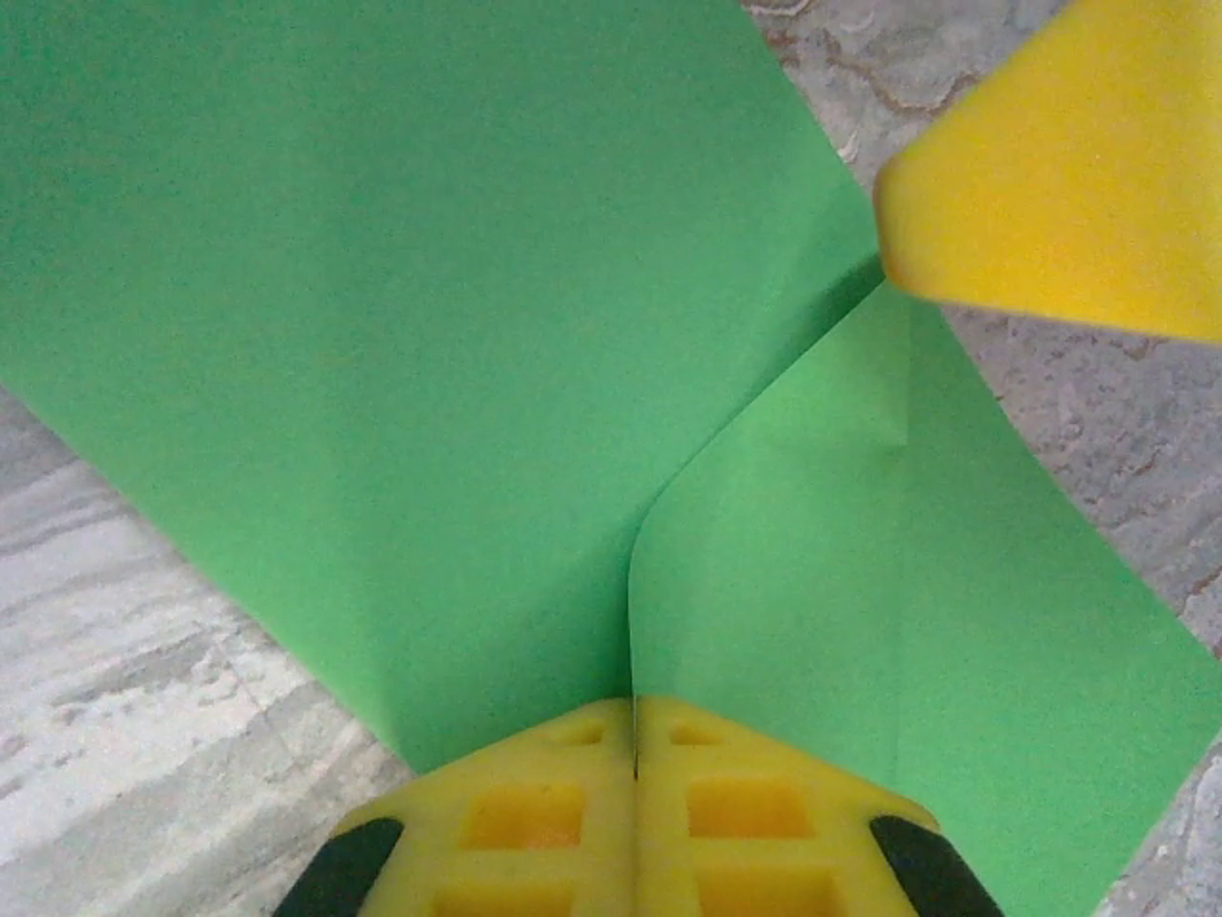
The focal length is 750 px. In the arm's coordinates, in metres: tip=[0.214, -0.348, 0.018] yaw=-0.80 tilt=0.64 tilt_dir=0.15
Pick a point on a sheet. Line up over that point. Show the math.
Sheet: pixel (382, 344)
Where the gripper would land: (625, 737)
Gap right in the image ≈ -0.030 m
Gap up in the image ≈ 0.048 m
Image right, in the arm's axes = (cos(yaw), sin(yaw)) = (cos(-0.80), sin(-0.80)) = (0.697, -0.717)
Image up, in the arm's axes = (-sin(yaw), cos(yaw)) = (0.717, 0.697)
Move = gap right × image right + gap up × image up = -0.030 × (0.697, -0.717) + 0.048 × (0.717, 0.697) = (0.014, 0.055) m
Goal = tip + move = (0.214, -0.348) + (0.014, 0.055) = (0.228, -0.293) m
Distance to move = √(0.014² + 0.055²) = 0.057 m
Already lined up (within 0.02 m)? 0.057 ≥ 0.02, so no
